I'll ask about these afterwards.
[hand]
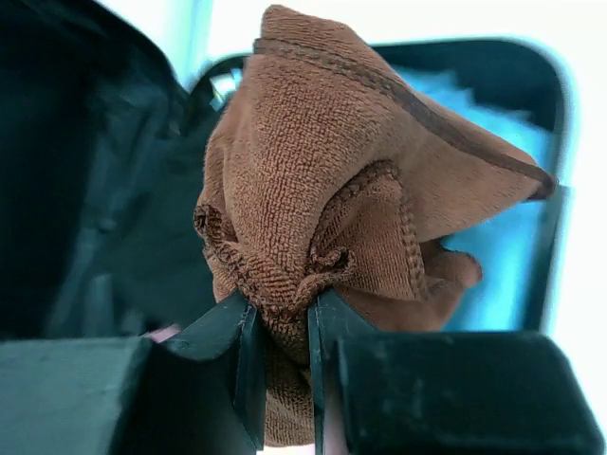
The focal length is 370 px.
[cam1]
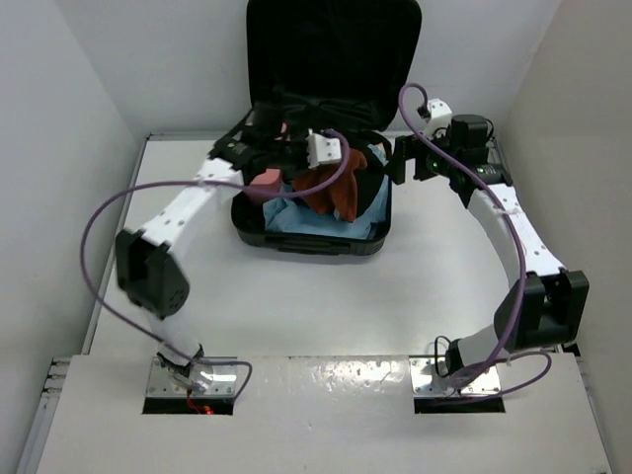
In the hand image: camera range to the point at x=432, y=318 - 7.0 inches
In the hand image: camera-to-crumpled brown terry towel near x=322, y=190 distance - 4.4 inches
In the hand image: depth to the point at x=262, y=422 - 3.9 inches
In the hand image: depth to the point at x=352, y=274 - 5.0 inches
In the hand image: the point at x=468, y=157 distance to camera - 6.3 inches
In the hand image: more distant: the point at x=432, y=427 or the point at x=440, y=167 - the point at x=440, y=167
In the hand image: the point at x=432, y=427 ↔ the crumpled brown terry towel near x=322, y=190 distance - 3.4 inches
